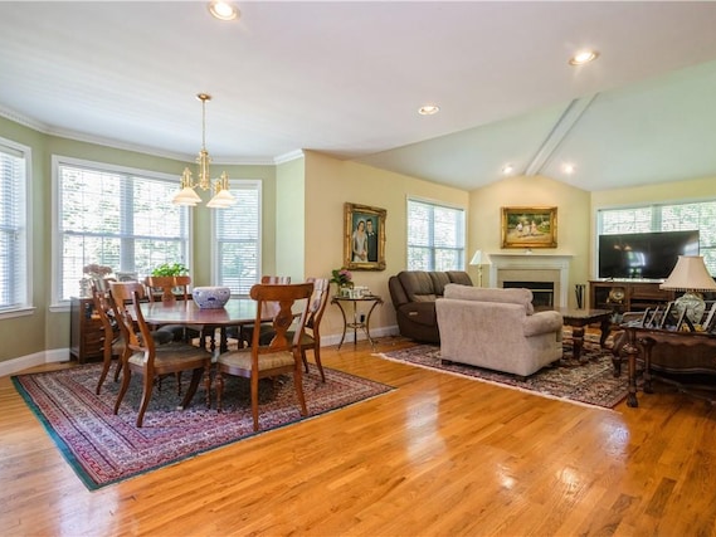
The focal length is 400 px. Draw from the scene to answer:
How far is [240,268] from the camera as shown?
5686 millimetres

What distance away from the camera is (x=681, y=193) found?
658cm

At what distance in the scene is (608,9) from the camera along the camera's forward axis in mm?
2237

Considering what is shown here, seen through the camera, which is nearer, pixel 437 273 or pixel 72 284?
pixel 72 284

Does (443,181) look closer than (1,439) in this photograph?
No

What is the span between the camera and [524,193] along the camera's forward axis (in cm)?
760

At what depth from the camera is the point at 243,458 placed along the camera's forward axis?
229 cm

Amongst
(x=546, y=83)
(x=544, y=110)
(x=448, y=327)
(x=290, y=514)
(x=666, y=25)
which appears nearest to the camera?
(x=290, y=514)

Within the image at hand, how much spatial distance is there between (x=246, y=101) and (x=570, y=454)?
3.65 m

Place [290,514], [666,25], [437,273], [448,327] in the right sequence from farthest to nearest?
[437,273], [448,327], [666,25], [290,514]

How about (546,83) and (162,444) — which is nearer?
(162,444)

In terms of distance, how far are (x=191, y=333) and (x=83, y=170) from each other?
240cm

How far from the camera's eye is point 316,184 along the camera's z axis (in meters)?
5.31

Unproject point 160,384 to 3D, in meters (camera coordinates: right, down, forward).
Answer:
(-1.71, 1.00, 3.52)

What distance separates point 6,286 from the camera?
4.03 metres

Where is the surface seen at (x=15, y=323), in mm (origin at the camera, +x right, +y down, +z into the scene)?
(-3438, 557, 4095)

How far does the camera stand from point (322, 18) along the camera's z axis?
2355mm

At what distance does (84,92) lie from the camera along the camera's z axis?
11.3 feet

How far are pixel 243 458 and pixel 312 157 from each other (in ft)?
12.8

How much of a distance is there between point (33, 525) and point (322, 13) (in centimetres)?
284

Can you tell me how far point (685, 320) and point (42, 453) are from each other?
14.5 ft

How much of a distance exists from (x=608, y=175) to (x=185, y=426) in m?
7.33

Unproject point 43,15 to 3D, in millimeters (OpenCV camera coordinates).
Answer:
(-1839, -1480, 2383)
